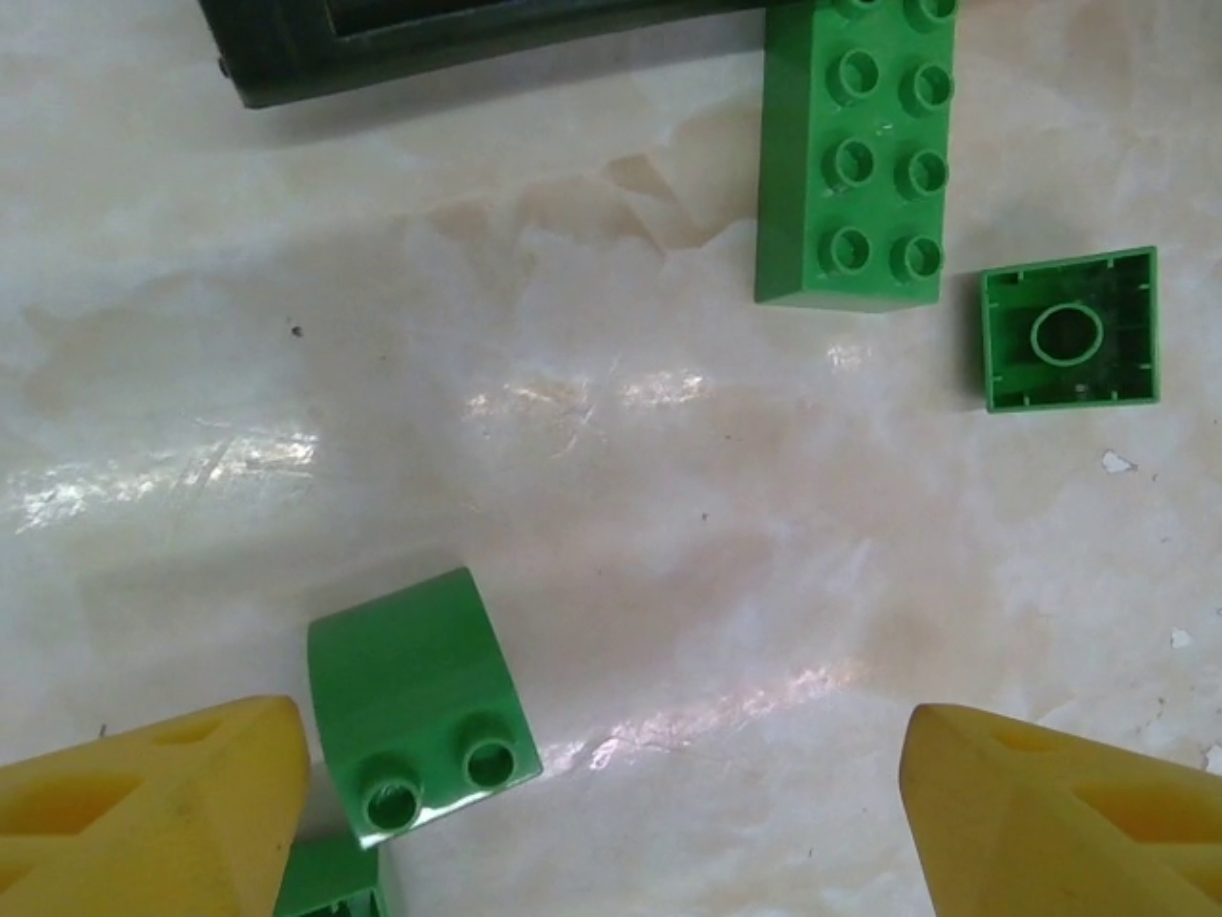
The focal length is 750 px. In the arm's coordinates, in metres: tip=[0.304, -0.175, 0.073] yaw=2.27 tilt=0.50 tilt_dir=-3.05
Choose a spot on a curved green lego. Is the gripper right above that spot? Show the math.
Curved green lego: pixel (417, 698)
Spot straight below the gripper: (513, 621)
Offset right in the image ≈ -0.021 m
Offset up in the image ≈ -0.003 m
Image right, in the arm's axes = (cos(yaw), sin(yaw)) = (cos(2.27), sin(2.27)) = (-0.644, 0.765)
Image up, in the arm's axes = (-sin(yaw), cos(yaw)) = (-0.765, -0.644)
Move = offset right × image right + offset up × image up = -0.021 × (-0.644, 0.765) + (-0.003) × (-0.765, -0.644) = (0.016, -0.014) m
New position = tip + move = (0.304, -0.175) + (0.016, -0.014) = (0.320, -0.189) m
Length of the move = √(0.016² + (-0.014)²) = 0.021 m
Lined up (within 0.02 m)? 0.021 ≥ 0.02, so no
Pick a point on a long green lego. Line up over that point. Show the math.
Long green lego: pixel (858, 144)
Spot straight below the gripper: (513, 621)
Offset right in the image ≈ 0.059 m
Offset up in the image ≈ 0.092 m
Image right, in the arm's axes = (cos(yaw), sin(yaw)) = (cos(2.27), sin(2.27)) = (-0.644, 0.765)
Image up, in the arm's axes = (-sin(yaw), cos(yaw)) = (-0.765, -0.644)
Move = offset right × image right + offset up × image up = 0.059 × (-0.644, 0.765) + 0.092 × (-0.765, -0.644) = (-0.108, -0.014) m
New position = tip + move = (0.304, -0.175) + (-0.108, -0.014) = (0.196, -0.189) m
Length of the move = √((-0.108)² + (-0.014)²) = 0.109 m
Lined up already (within 0.02 m)? 0.109 ≥ 0.02, so no
